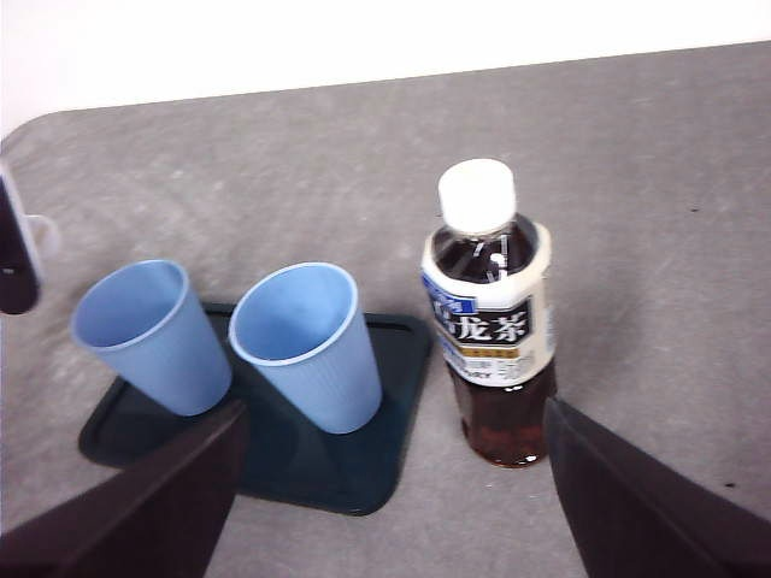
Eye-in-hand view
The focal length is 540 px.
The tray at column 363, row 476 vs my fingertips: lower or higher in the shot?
lower
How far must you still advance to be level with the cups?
approximately 0.21 metres
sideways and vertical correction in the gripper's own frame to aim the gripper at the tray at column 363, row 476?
left by 0.02 metres, down by 0.18 metres
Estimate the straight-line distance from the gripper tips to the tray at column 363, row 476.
approximately 0.26 metres
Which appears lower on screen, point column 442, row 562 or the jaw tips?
point column 442, row 562
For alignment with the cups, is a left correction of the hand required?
yep
